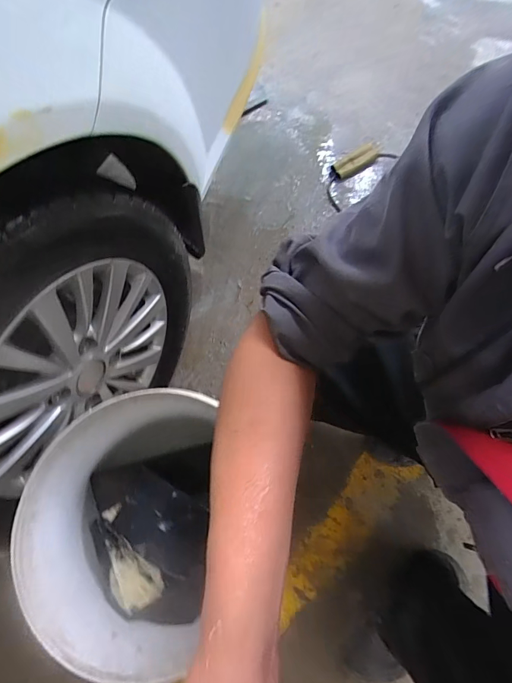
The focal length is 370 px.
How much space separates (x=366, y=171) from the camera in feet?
3.733

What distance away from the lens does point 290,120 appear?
1215 mm

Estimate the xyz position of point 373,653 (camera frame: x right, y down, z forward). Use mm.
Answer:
(203, 538, 643)

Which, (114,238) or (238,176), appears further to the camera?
(238,176)

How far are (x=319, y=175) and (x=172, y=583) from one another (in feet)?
3.510

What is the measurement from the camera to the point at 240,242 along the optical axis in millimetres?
1041

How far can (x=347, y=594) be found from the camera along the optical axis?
70.6 cm

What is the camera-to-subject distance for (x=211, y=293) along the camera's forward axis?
959mm

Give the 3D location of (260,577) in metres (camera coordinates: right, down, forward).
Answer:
(0.003, 0.138, 0.218)

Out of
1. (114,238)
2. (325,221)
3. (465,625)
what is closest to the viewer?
(114,238)

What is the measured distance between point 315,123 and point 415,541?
1212 mm

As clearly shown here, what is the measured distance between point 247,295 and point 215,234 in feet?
0.733

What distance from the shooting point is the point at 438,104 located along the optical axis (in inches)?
9.30

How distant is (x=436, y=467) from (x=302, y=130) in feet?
3.813

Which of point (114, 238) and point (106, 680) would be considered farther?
point (114, 238)

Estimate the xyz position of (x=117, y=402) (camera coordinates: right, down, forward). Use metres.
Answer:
(-0.181, 0.080, 0.489)

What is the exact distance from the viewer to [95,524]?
22.43 inches

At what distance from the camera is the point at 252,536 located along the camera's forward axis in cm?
23.0

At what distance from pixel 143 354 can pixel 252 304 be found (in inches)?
12.75

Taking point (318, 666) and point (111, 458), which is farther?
point (318, 666)

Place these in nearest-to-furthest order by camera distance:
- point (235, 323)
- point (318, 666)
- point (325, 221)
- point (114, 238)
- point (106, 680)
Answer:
point (106, 680) → point (114, 238) → point (318, 666) → point (235, 323) → point (325, 221)

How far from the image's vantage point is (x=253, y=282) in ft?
3.177

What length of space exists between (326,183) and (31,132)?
93.6 cm
